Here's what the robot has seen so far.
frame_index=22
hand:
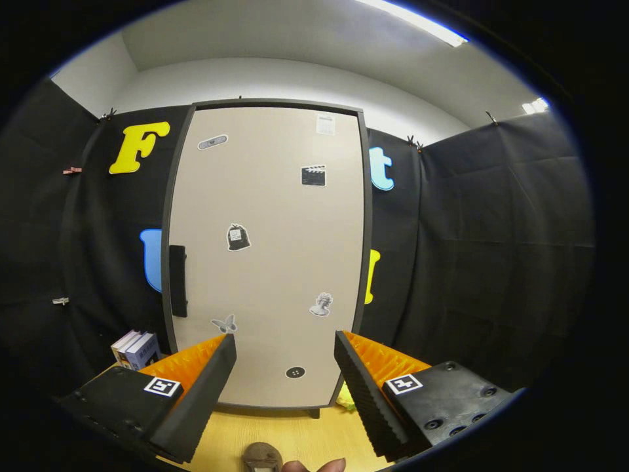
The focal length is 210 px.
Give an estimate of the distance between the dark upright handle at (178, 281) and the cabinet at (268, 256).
18 cm.
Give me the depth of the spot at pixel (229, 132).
36 cm.
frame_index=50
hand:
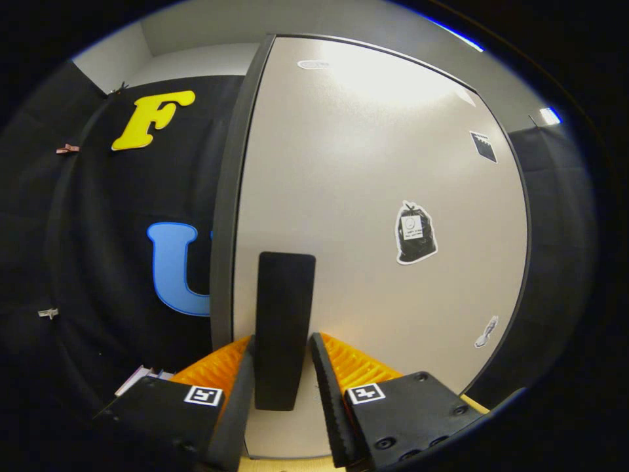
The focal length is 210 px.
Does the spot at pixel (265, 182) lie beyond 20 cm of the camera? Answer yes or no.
No.
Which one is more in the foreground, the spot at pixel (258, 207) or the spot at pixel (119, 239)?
The spot at pixel (258, 207).
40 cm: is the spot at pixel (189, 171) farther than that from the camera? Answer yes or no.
Yes.
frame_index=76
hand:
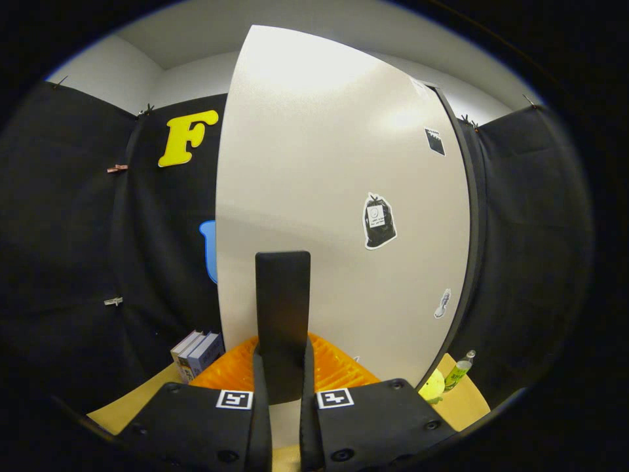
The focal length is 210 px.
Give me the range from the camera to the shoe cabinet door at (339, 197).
16 cm.
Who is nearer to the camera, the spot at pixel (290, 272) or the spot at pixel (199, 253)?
The spot at pixel (290, 272).
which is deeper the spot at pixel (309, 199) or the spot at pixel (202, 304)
The spot at pixel (202, 304).
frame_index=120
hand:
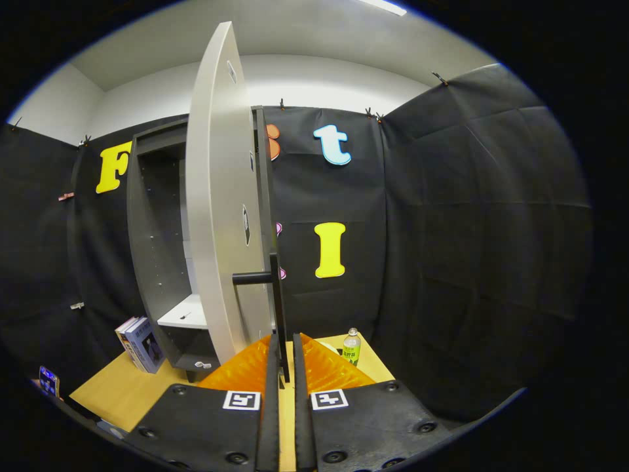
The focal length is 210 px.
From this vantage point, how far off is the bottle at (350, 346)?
62 cm.
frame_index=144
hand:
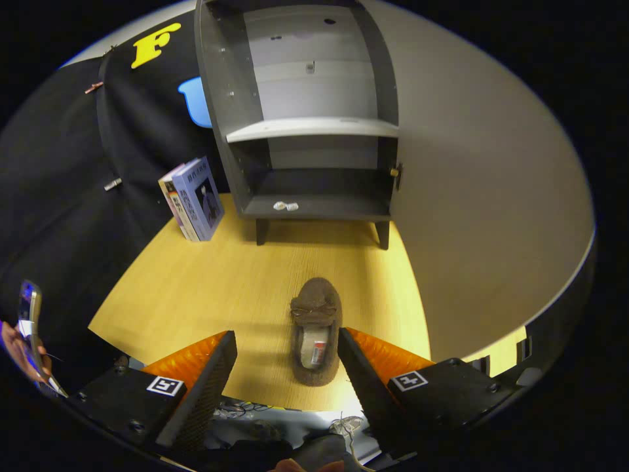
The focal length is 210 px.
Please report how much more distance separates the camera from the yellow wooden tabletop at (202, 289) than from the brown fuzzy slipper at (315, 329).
14 cm.
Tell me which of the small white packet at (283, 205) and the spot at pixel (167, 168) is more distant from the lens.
The spot at pixel (167, 168).
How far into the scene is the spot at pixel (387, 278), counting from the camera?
46 cm.
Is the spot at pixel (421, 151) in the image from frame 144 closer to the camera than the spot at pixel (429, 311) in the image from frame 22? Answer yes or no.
Yes.
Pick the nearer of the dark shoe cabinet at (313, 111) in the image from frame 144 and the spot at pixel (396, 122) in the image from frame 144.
The spot at pixel (396, 122) in the image from frame 144.
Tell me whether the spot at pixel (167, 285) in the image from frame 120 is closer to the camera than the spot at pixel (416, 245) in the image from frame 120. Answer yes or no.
Yes.
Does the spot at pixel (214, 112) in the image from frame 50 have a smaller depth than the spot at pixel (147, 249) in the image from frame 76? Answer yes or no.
Yes.
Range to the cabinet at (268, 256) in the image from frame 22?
36 cm.
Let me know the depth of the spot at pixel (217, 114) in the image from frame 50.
59 cm.
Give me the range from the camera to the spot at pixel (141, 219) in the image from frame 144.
78 cm.
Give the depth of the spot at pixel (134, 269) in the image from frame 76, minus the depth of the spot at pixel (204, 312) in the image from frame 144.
24 cm.
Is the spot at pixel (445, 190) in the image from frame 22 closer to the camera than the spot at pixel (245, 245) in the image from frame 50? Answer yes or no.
No.
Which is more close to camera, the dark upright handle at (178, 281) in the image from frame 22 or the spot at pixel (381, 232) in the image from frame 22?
The dark upright handle at (178, 281) in the image from frame 22.
